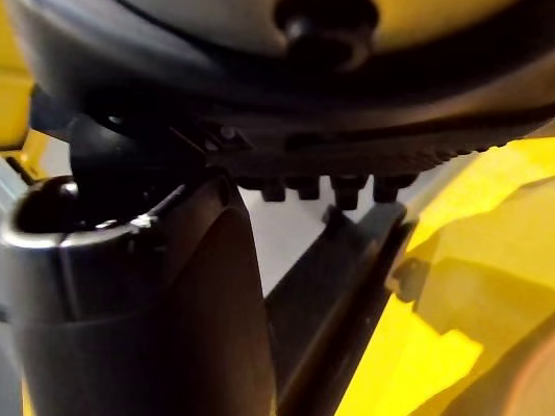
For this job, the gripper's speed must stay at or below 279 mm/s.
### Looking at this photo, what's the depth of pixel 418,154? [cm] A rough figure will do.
7 cm

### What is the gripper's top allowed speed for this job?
279 mm/s

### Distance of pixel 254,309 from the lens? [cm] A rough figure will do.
7 cm

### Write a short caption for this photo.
Close-up of black mechanical parts

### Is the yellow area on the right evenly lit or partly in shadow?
Partly in shadow

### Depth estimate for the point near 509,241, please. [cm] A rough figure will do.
14 cm

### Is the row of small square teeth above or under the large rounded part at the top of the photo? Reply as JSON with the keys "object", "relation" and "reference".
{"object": "row of small square teeth", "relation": "under", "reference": "large rounded part"}

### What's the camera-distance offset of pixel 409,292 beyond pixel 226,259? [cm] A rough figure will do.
9 cm

